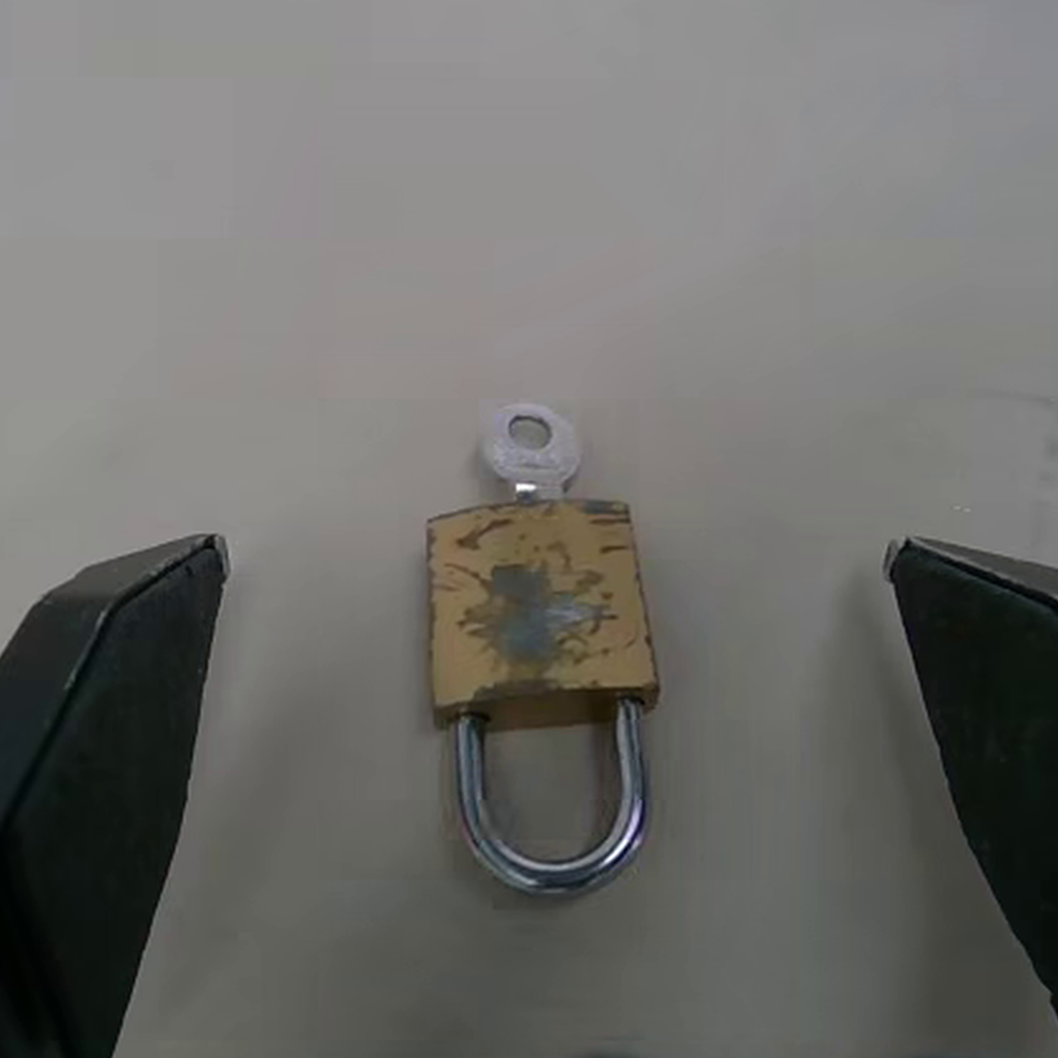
How broad is the brass padlock in millimeters? Number only.

22

Tell me how far into the scene the brass padlock sits, measured from the camera. (Unit: millimeters) Number only.

102

